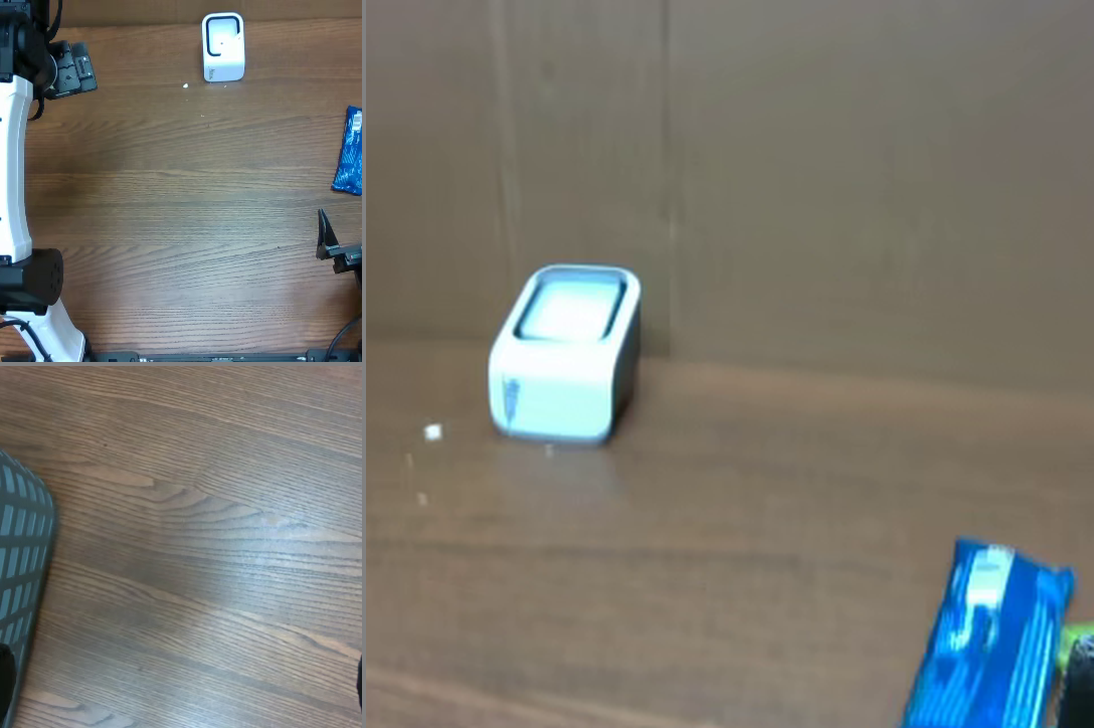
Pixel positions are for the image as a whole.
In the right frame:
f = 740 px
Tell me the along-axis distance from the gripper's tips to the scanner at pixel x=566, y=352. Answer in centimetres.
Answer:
around 39.5 cm
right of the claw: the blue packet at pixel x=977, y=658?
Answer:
yes
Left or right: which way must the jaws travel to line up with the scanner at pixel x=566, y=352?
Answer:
left
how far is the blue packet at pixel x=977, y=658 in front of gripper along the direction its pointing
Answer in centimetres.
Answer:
around 15.9 cm
